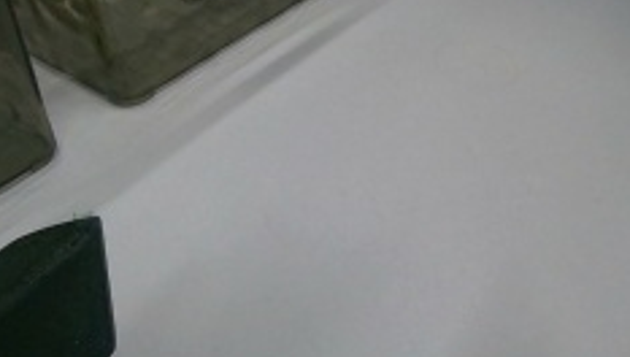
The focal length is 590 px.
- which one closer to camera, the surface at (620, 350) or the surface at (17, 166)? Return JSON.
- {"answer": "surface at (620, 350)"}
- which one closer to camera, the surface at (436, 136) or the surface at (317, 309)? Return JSON.
- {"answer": "surface at (317, 309)"}
- which one closer to camera, the surface at (290, 139) or the surface at (563, 317)? Return JSON.
- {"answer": "surface at (563, 317)"}
